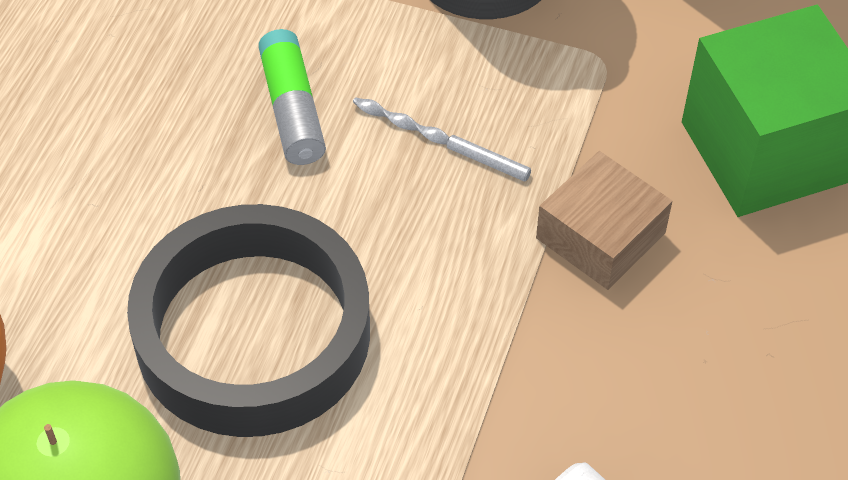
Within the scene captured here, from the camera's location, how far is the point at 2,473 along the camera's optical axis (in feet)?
1.839

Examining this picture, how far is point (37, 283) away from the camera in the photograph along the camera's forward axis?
27.02 inches

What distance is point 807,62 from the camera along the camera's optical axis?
2.250 feet

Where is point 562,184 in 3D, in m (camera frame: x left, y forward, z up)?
(-0.058, 0.688, 0.023)

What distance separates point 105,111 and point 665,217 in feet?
0.831

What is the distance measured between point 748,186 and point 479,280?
12.0 cm

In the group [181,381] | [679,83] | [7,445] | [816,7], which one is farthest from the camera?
[679,83]

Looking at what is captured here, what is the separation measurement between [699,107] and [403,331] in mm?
164

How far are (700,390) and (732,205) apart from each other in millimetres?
93

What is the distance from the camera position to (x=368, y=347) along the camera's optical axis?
0.669m

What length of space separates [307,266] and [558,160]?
12.2cm

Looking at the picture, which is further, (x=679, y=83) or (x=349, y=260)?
(x=679, y=83)

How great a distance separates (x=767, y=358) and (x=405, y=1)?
24.5 centimetres

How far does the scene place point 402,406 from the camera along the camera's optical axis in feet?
2.145

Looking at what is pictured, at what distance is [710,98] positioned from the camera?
2.297ft

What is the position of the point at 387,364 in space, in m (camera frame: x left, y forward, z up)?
(0.015, 0.665, -0.050)

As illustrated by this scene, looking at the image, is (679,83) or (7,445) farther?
(679,83)

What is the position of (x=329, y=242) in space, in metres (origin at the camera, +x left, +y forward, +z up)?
(0.038, 0.670, -0.001)

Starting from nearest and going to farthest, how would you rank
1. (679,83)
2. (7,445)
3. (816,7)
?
(7,445)
(816,7)
(679,83)

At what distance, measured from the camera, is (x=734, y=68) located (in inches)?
26.92

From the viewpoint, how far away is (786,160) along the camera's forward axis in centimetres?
68.6

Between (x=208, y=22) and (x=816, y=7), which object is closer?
(x=816, y=7)

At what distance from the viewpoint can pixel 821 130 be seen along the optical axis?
2.221 ft
